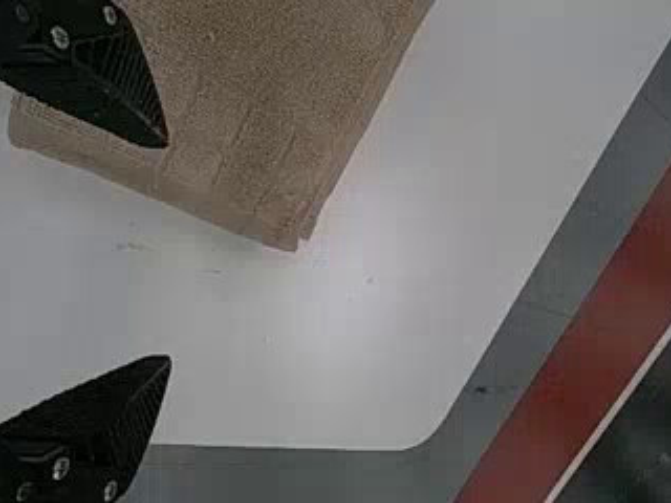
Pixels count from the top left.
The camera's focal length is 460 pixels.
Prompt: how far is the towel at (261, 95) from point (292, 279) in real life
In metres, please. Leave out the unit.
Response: 0.120

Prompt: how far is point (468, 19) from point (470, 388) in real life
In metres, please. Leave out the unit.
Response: 1.763

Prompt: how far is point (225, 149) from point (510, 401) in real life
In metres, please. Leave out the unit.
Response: 2.072

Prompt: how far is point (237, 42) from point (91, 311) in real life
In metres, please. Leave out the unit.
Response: 0.167

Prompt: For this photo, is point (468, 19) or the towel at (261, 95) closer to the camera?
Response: towel at (261, 95)

